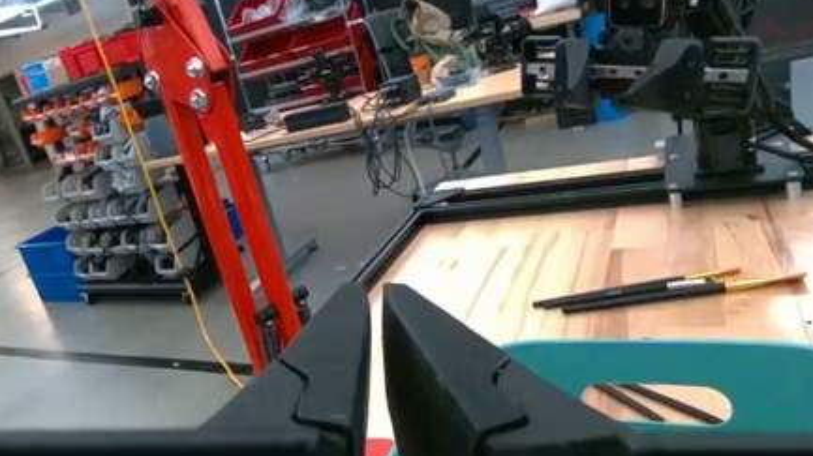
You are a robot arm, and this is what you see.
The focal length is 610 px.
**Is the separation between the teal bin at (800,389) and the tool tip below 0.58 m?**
Yes

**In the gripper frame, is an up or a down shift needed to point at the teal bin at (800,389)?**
Down

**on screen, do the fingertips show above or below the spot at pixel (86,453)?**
Above

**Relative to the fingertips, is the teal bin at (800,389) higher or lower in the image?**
Lower

